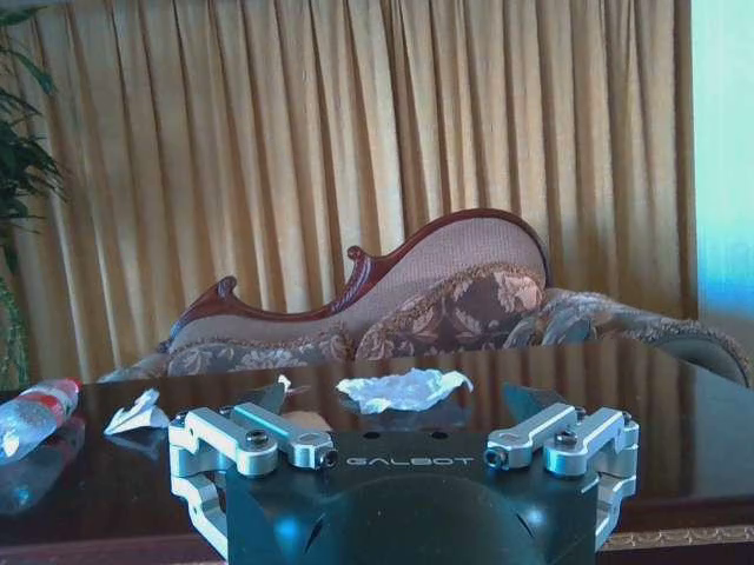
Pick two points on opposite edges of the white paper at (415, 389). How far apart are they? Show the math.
True size: about 16.8 cm
Opposite edges: (348, 394), (471, 385)
Size in the image = sqrt((471 - 348)^2 + (394 - 385)^2) = 123 px
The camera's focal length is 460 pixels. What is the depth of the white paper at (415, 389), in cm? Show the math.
Distance from the camera = focal length * true size / size in the image = 460 * 16.8 / 123 = 62.8 cm
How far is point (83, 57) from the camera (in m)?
2.404
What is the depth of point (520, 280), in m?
1.694
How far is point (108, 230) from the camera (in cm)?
250.7
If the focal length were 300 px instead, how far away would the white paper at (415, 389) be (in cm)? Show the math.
Distance from the camera = focal length * true size / size in the image = 300 * 16.8 / 123 = 41.0 cm
